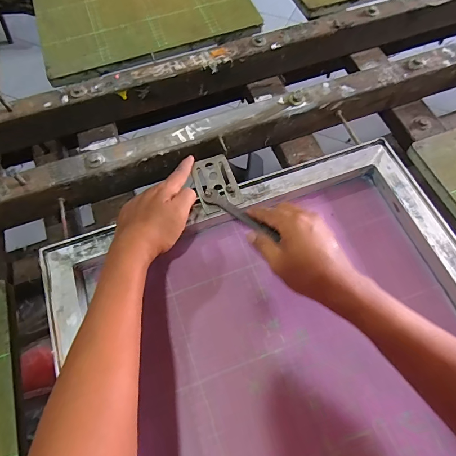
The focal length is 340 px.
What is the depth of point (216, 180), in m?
0.432
